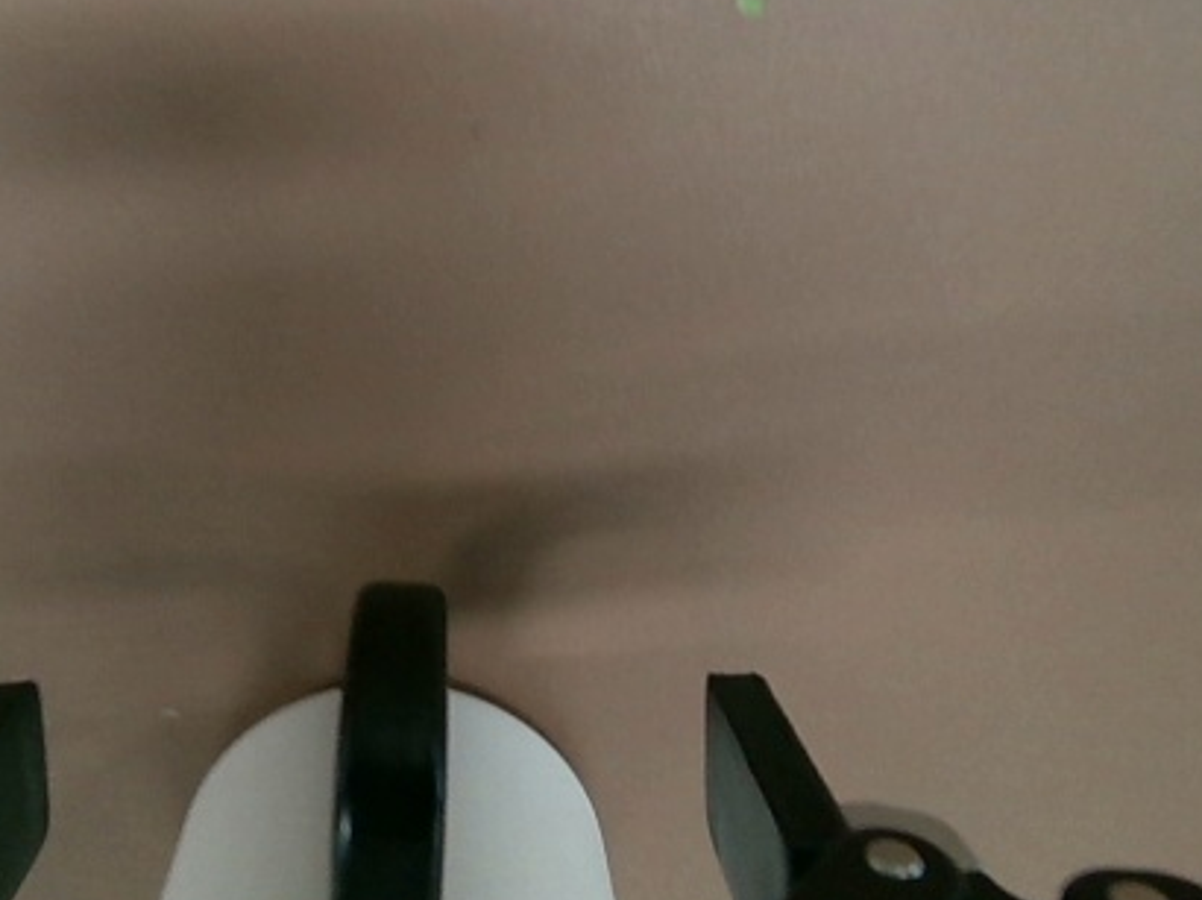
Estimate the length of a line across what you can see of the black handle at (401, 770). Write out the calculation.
True span ≈ 1.6 cm
Edge pixels: (338, 768), (446, 773)
Span in the image = sqrt((446 - 338)^2 + (773 - 768)^2) = 108 px
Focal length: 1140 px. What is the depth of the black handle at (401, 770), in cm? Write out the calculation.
Depth = focal length * true span / span in the image = 1140 * 1.6 / 108 = 16.9 cm
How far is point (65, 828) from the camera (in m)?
0.244
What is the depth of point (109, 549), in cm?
22.9
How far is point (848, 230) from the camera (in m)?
0.213
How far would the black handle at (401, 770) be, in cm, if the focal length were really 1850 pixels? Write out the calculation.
Depth = focal length * true span / span in the image = 1850 * 1.6 / 108 = 27.4 cm
